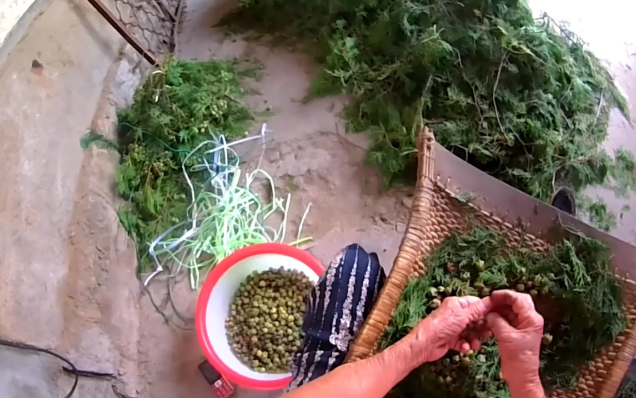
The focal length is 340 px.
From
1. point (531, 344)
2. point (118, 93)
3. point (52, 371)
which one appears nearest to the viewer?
point (531, 344)

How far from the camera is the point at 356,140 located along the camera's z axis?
1089 mm

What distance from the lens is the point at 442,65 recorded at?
0.978m

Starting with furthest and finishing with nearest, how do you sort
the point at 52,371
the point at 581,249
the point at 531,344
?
the point at 52,371, the point at 581,249, the point at 531,344

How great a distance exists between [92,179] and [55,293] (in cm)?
40.4

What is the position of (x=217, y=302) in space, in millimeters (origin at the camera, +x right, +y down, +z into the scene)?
(-267, 281, 867)

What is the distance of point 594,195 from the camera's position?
832 mm

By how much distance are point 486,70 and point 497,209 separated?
60.9 cm

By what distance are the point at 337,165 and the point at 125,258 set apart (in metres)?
0.786

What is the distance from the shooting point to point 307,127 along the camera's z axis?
1.161 meters

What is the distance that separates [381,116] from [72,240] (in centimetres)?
103.9

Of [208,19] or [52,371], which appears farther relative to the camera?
[208,19]

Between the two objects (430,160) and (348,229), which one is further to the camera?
(348,229)

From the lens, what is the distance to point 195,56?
145.4 centimetres

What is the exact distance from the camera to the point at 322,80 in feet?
3.848

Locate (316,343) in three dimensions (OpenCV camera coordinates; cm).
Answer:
(-0.1, 20.3, 45.0)

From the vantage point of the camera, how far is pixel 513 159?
89.4cm

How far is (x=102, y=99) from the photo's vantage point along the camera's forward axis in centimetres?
109.4

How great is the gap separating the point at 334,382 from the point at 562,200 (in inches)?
30.86

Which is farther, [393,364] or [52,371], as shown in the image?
[52,371]

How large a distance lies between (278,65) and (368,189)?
674 millimetres

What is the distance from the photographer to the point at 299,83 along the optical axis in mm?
1242

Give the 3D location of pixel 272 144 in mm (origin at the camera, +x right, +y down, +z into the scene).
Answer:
(-154, -183, 1146)
